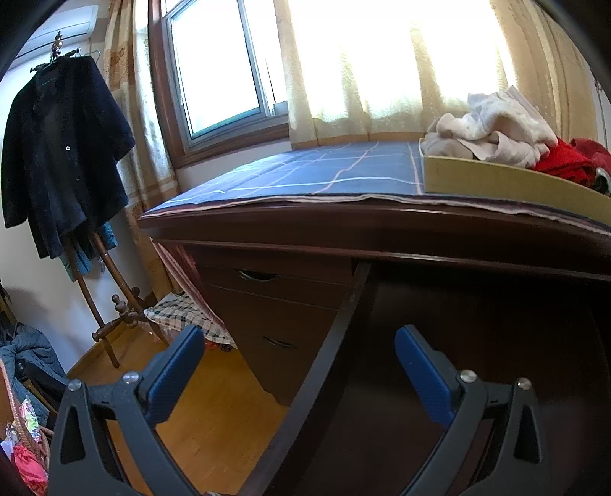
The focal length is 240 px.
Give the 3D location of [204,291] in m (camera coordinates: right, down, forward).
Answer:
(-0.221, 0.070, 0.509)

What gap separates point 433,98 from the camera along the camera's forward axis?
1.537 feet

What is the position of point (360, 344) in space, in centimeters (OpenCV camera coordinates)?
(6.2, 8.5, 22.4)

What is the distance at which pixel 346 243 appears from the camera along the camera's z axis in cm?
21.0

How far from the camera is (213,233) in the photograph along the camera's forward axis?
277 mm

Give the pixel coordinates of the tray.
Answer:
(496, 179)

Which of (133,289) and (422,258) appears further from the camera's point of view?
(133,289)

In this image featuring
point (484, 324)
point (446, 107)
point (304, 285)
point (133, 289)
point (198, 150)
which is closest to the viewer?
point (484, 324)

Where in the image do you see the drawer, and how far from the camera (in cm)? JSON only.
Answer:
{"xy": [344, 316], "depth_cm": 17.6}

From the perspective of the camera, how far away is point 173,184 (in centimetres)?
114.0

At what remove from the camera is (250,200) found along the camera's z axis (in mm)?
229

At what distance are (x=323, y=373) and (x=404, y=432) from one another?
0.334ft

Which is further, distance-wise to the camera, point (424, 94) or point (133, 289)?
point (133, 289)

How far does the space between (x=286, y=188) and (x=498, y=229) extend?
0.21 meters

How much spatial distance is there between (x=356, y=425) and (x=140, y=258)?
1.58 meters

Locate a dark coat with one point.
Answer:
[61, 152]

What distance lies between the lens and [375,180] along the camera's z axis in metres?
0.21

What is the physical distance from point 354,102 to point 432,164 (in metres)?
0.59

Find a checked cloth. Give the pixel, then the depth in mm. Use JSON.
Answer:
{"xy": [183, 316], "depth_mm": 925}

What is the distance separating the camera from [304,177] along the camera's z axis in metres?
0.28

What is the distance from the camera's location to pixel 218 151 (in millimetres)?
953
